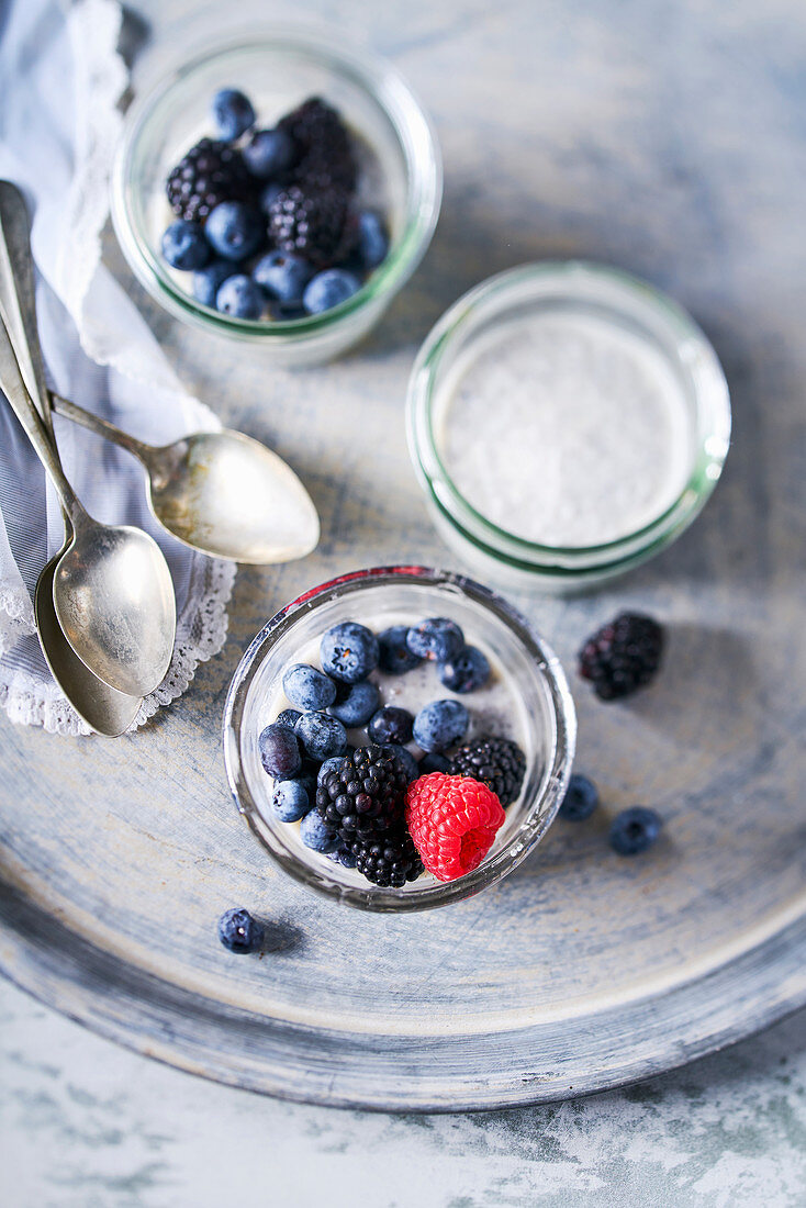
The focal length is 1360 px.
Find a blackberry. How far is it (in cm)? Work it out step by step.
Position in the image: (364, 795)
Edge pixels: (337, 831), (393, 753)
Size in the image = √((393 − 337)² + (831 − 753)²) = 96 px
Actual size ≈ 2.1 cm
Depth = focal length × actual size / size in the image = 1360 × 2.1 / 96 = 29.8 cm
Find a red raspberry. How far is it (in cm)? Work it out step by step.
Position in the image: (452, 823)
Edge pixels: (441, 772), (463, 876)
Size in the image = √((463 − 441)² + (876 − 772)²) = 106 px
Actual size ≈ 2.3 cm
Depth = focal length × actual size / size in the image = 1360 × 2.3 / 106 = 29.5 cm
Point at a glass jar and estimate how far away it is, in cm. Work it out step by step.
Position in the image: (415, 603)
Edge pixels: (224, 736), (574, 714)
Size in the image = √((574 − 224)² + (736 − 714)²) = 351 px
Actual size ≈ 8.5 cm
Depth = focal length × actual size / size in the image = 1360 × 8.5 / 351 = 32.9 cm
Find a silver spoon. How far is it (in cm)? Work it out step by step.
Position in the image: (220, 493)
Edge pixels: (53, 406), (316, 544)
Size in the image = √((316 − 53)² + (544 − 406)²) = 297 px
Actual size ≈ 7.6 cm
Depth = focal length × actual size / size in the image = 1360 × 7.6 / 297 = 34.8 cm
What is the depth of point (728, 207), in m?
0.395
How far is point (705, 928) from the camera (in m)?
0.364
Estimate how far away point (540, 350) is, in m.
0.383
